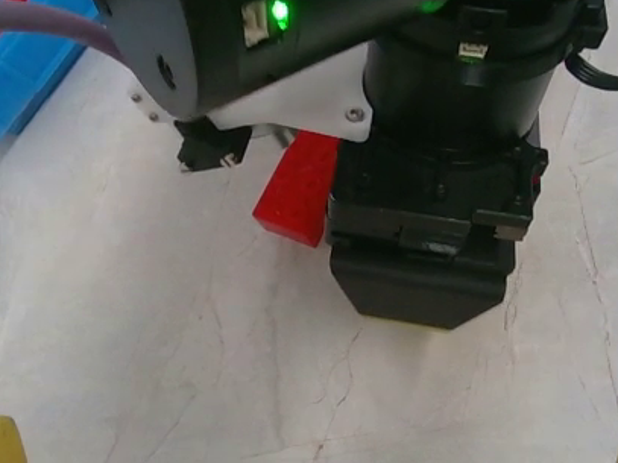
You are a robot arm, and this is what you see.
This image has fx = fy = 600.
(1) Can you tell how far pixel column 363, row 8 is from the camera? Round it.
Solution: 10 cm
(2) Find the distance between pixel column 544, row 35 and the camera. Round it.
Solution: 14 cm
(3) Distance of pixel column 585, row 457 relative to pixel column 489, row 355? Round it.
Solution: 5 cm
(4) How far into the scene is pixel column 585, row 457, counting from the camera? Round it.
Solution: 23 cm
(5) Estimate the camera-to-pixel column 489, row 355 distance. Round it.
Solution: 26 cm
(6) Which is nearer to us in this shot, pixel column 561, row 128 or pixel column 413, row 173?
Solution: Pixel column 413, row 173
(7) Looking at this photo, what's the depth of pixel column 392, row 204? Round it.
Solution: 17 cm
